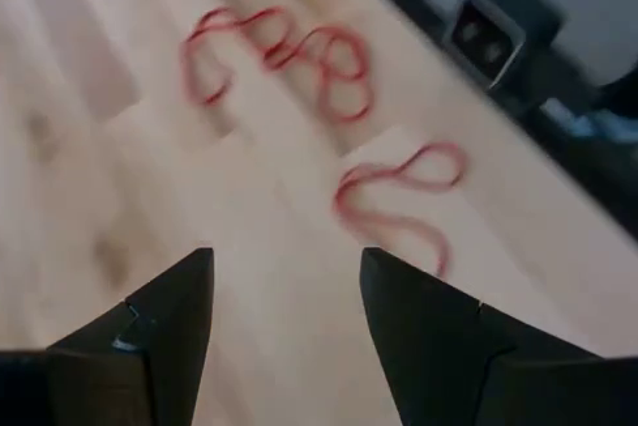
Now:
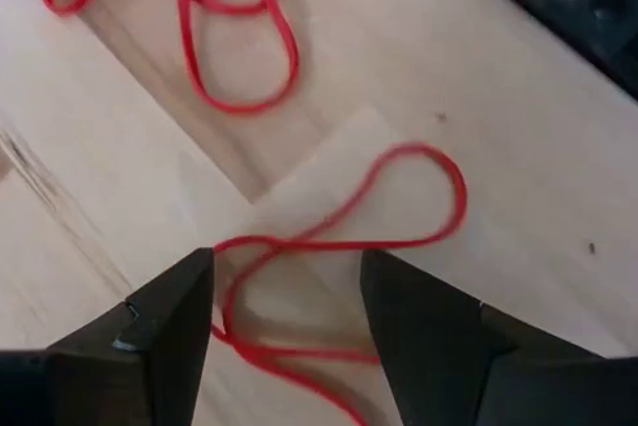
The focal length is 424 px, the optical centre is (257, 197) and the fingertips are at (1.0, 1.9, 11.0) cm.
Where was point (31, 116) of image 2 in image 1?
[247, 110]
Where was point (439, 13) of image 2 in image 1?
[440, 89]
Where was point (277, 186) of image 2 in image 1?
[351, 153]
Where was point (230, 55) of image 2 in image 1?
[340, 95]
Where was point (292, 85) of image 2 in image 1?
[366, 111]
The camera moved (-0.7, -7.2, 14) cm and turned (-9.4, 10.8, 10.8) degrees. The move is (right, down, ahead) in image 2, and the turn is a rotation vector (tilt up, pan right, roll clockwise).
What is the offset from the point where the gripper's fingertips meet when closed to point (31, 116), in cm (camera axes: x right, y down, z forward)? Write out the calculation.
Same point in image 1: (247, 110)
Lens distortion: small
Without the rotation = (247, 110) rotated by (9.4, -10.8, -10.8) degrees = (139, 43)
Disparity in x = 139 - 31 = 108 px
Pixels from centre = 139 - 257 = -118 px
Depth = (focal length × move right - pixels from centre × move ahead) / disparity = (424 × (-0.7) - (-118) × 14) / 108 = (-296.8 - (-1652)) / 108 = 1355.2 / 108 = 12.5 cm
Right of the camera = (x - centre x) × depth / focal length = (31 - 257) × 12.5 / 424 = -6.7 cm
Down from the camera = (y - centre y) × depth / focal length = (116 - 197) × 12.5 / 424 = -2.4 cm
From the fingertips = (right, down, depth) - fingertips = (-6.7, -2.4, 12.5) - (1.0, 1.9, 11.0) = (-7.7, -4.3, 1.5) cm
Is that point where the fingertips would close? no
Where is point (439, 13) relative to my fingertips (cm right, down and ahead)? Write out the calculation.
Same point in image 1: (440, 89)
Lens distortion: small
Without the rotation = (440, 89) rotated by (9.4, -10.8, -10.8) degrees = (330, -6)
Disparity in x = 330 - 439 = -109 px
Pixels from centre = 330 - 257 = 73 px
Depth = (focal length × move right - pixels from centre × move ahead) / disparity = (424 × (-0.7) - 73 × 14) / (-109) = (-296.8 - 1022) / (-109) = -1318.8 / (-109) = 12.1 cm
Right of the camera = (x - centre x) × depth / focal length = (439 - 257) × 12.1 / 424 = 5.2 cm
Down from the camera = (y - centre y) × depth / focal length = (13 - 197) × 12.1 / 424 = -5.3 cm
From the fingertips = (right, down, depth) - fingertips = (5.2, -5.3, 12.1) - (1.0, 1.9, 11.0) = (4.2, -7.2, 1.1) cm
Is that point where the fingertips would close? no
